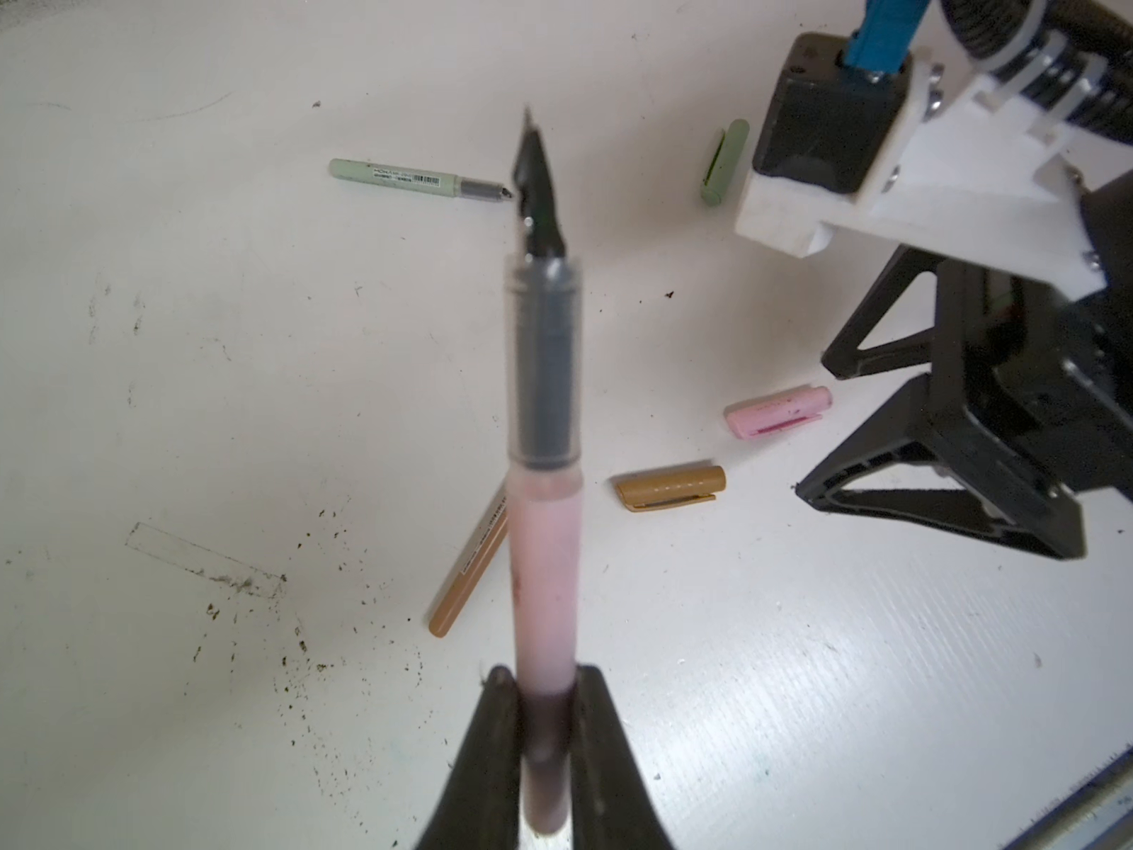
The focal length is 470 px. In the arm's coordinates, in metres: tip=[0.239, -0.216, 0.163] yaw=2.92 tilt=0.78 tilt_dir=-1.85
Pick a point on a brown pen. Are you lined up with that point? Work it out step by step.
Brown pen: pixel (488, 535)
Where the gripper would land, going straight down: (547, 691)
Offset right in the image: about -0.022 m
Offset up in the image: about 0.043 m
Image right, in the arm's axes = (cos(yaw), sin(yaw)) = (cos(2.92), sin(2.92)) = (-0.976, 0.220)
Image up, in the arm's axes = (-sin(yaw), cos(yaw)) = (-0.220, -0.976)
Move = offset right * image right + offset up * image up = -0.022 * (-0.976, 0.220) + 0.043 * (-0.220, -0.976) = (0.012, -0.047) m
Target = tip + move = (0.239, -0.216) + (0.012, -0.047) = (0.251, -0.263) m
Distance to move = sqrt(0.012^2 + (-0.047)^2) = 0.049 m
Lined up (within 0.02 m)? 0.049 >= 0.02, so no
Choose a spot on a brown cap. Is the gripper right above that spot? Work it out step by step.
Brown cap: pixel (672, 488)
Where the gripper would land, going straight down: (547, 691)
Offset right in the image: about 0.073 m
Offset up in the image: about 0.066 m
Image right, in the arm's axes = (cos(yaw), sin(yaw)) = (cos(2.92), sin(2.92)) = (-0.976, 0.220)
Image up, in the arm's axes = (-sin(yaw), cos(yaw)) = (-0.220, -0.976)
Move = offset right * image right + offset up * image up = 0.073 * (-0.976, 0.220) + 0.066 * (-0.220, -0.976) = (-0.086, -0.048) m
Target = tip + move = (0.239, -0.216) + (-0.086, -0.048) = (0.153, -0.264) m
Distance to move = sqrt((-0.086)^2 + (-0.048)^2) = 0.098 m
Lined up (within 0.02 m)? 0.098 >= 0.02, so no
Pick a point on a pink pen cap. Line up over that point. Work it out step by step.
Pink pen cap: pixel (781, 411)
Where the gripper would land, going straight down: (547, 691)
Offset right in the image: about 0.139 m
Offset up in the image: about 0.106 m
Image right, in the arm's axes = (cos(yaw), sin(yaw)) = (cos(2.92), sin(2.92)) = (-0.976, 0.220)
Image up, in the arm's axes = (-sin(yaw), cos(yaw)) = (-0.220, -0.976)
Move = offset right * image right + offset up * image up = 0.139 * (-0.976, 0.220) + 0.106 * (-0.220, -0.976) = (-0.159, -0.073) m
Target = tip + move = (0.239, -0.216) + (-0.159, -0.073) = (0.080, -0.289) m
Distance to move = sqrt((-0.159)^2 + (-0.073)^2) = 0.175 m
Lined up before the move (within 0.02 m)? 0.175 >= 0.02, so no
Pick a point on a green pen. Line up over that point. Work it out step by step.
Green pen: pixel (384, 175)
Where the gripper would land, going straight down: (547, 691)
Offset right in the image: about -0.093 m
Offset up in the image: about 0.248 m
Image right, in the arm's axes = (cos(yaw), sin(yaw)) = (cos(2.92), sin(2.92)) = (-0.976, 0.220)
Image up, in the arm's axes = (-sin(yaw), cos(yaw)) = (-0.220, -0.976)
Move = offset right * image right + offset up * image up = -0.093 * (-0.976, 0.220) + 0.248 * (-0.220, -0.976) = (0.036, -0.263) m
Target = tip + move = (0.239, -0.216) + (0.036, -0.263) = (0.275, -0.479) m
Distance to move = sqrt(0.036^2 + (-0.263)^2) = 0.265 m
Lined up before the move (within 0.02 m)? 0.265 >= 0.02, so no
